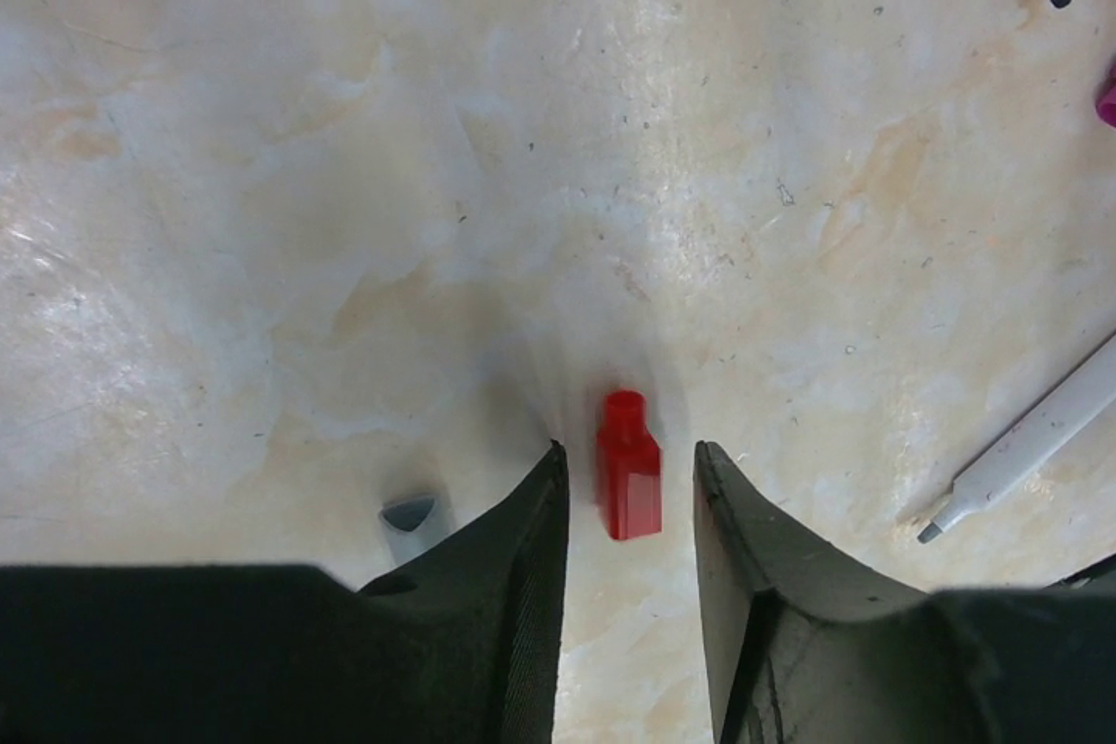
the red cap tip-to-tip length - 0.035m.
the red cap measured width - 0.014m.
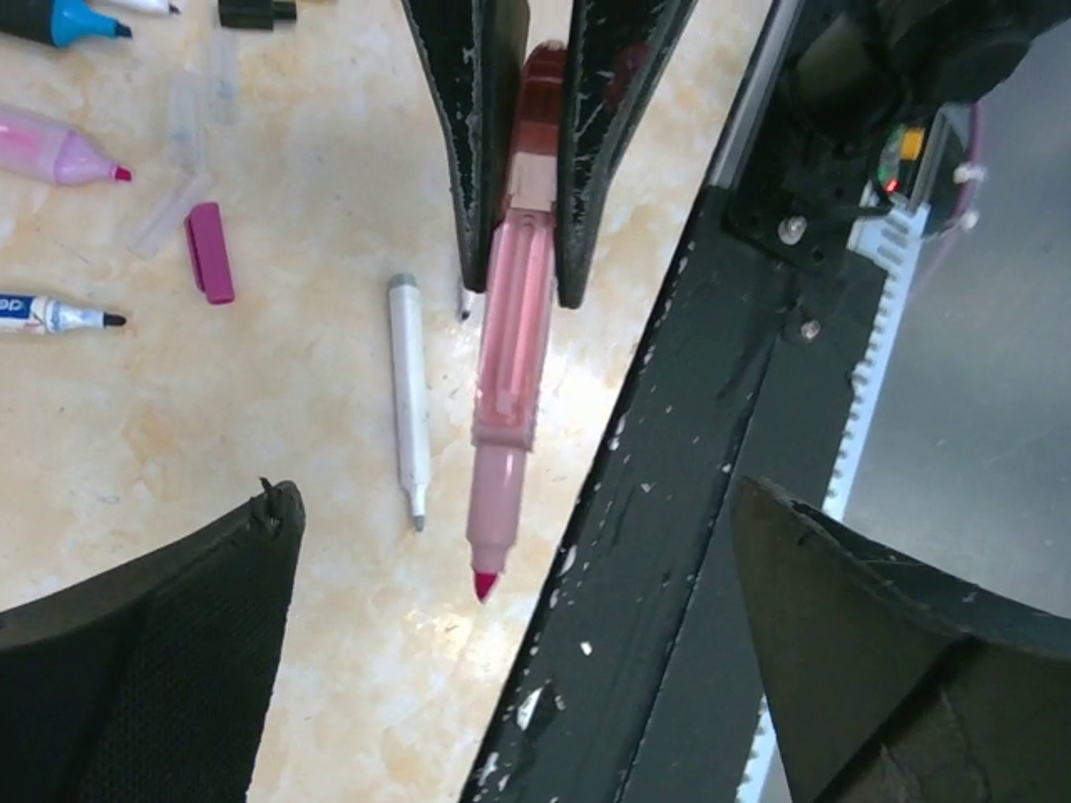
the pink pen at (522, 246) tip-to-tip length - 0.113m.
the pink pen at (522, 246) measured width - 0.013m.
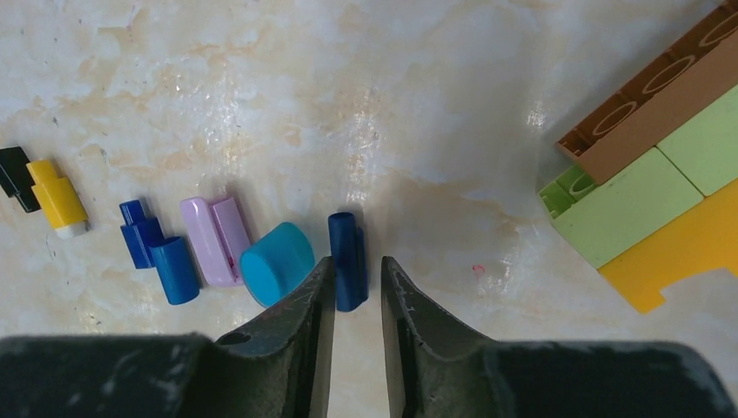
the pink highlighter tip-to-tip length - 0.039m.
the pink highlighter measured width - 0.024m.
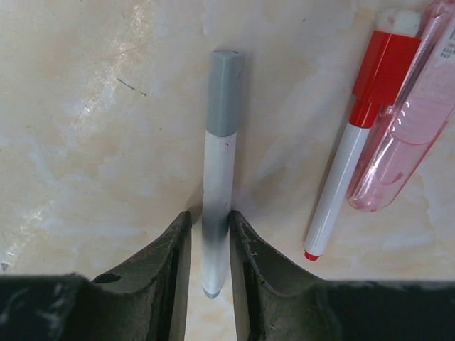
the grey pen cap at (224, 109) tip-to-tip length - 0.032m.
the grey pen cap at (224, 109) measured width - 0.013m.
